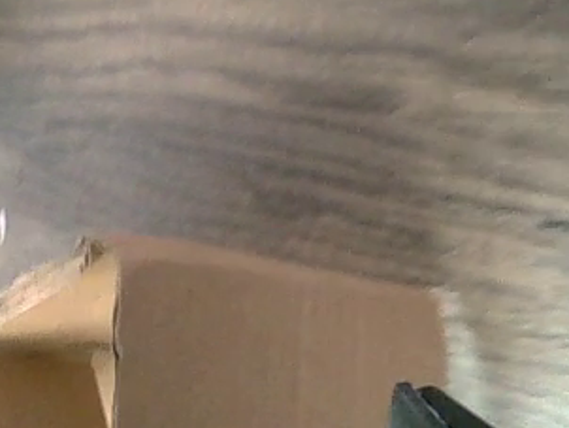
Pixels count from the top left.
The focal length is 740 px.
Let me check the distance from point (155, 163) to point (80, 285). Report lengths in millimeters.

It's about 110 mm.

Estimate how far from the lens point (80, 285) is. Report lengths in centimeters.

I'd estimate 11.1 cm.

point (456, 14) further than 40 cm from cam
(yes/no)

no

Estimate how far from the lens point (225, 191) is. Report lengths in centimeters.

The camera is 20.4 cm from point (225, 191).

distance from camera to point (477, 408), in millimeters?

Close to 170 mm.

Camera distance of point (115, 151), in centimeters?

The depth is 22.7 cm.

